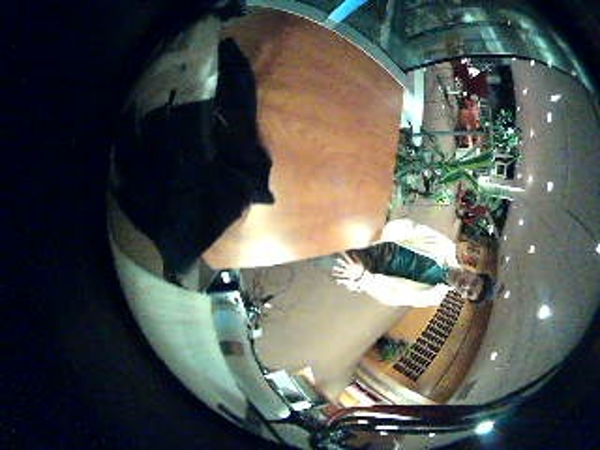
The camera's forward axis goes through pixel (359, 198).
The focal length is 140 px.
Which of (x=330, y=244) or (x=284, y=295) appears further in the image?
(x=284, y=295)

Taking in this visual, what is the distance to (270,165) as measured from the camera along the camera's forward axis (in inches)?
9.26

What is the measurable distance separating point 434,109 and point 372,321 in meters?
4.583

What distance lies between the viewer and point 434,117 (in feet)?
8.179

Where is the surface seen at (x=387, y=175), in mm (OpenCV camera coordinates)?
(93, -78, 468)

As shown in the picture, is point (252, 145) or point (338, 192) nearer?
point (252, 145)

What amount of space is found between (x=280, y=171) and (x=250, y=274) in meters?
1.117

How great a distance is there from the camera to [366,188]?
1.361 ft

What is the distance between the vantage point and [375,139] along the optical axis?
0.404 meters

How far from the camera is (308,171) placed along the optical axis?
28.9 cm

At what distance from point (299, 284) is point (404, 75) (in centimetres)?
199.4

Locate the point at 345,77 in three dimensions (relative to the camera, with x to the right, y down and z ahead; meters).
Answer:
(-0.036, -0.313, 0.293)

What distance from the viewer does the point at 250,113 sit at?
0.186 m

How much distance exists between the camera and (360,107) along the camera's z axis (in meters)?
0.345

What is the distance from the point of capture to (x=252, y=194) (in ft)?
0.721

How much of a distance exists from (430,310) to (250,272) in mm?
5267

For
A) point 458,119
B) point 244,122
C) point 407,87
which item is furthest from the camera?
point 458,119

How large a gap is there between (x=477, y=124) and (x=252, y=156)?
540.0 cm

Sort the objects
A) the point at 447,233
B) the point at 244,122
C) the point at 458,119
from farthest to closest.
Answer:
the point at 447,233
the point at 458,119
the point at 244,122

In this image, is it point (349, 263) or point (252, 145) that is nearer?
point (252, 145)

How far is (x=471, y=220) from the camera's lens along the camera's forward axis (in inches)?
190.95

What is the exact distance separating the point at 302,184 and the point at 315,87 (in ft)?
0.728

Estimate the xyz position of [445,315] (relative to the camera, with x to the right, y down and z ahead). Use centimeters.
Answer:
(295.0, 406.4, 341.8)
